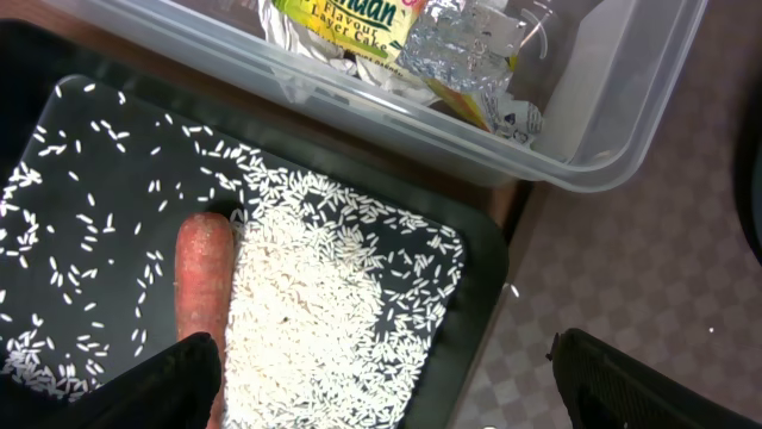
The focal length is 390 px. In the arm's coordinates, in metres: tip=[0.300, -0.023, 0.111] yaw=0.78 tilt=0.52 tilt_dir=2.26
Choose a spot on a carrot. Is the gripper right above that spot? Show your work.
Carrot: at (205, 256)
Where the gripper would land: (369, 289)
Offset right in the image ≈ -0.081 m
Offset up in the image ≈ 0.018 m
Image right, in the arm's axes = (cos(yaw), sin(yaw)) = (cos(0.78), sin(0.78)) = (0.711, 0.703)
Image up, in the arm's axes = (-sin(yaw), cos(yaw)) = (-0.703, 0.711)
Move = offset right × image right + offset up × image up = -0.081 × (0.711, 0.703) + 0.018 × (-0.703, 0.711) = (-0.070, -0.044) m
Target = tip + move = (0.300, -0.023) + (-0.070, -0.044) = (0.230, -0.067) m
Distance to move = √((-0.070)² + (-0.044)²) = 0.083 m
Lined up (within 0.02 m)? 0.083 ≥ 0.02, so no
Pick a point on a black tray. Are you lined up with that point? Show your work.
Black tray: at (41, 57)
Where the gripper would land: (369, 289)
Offset right in the image ≈ -0.177 m
Offset up in the image ≈ 0.122 m
Image right, in the arm's axes = (cos(yaw), sin(yaw)) = (cos(0.78), sin(0.78)) = (0.711, 0.703)
Image up, in the arm's axes = (-sin(yaw), cos(yaw)) = (-0.703, 0.711)
Move = offset right × image right + offset up × image up = -0.177 × (0.711, 0.703) + 0.122 × (-0.703, 0.711) = (-0.212, -0.038) m
Target = tip + move = (0.300, -0.023) + (-0.212, -0.038) = (0.088, -0.061) m
Distance to move = √((-0.212)² + (-0.038)²) = 0.215 m
Lined up (within 0.02 m)? 0.215 ≥ 0.02, so no
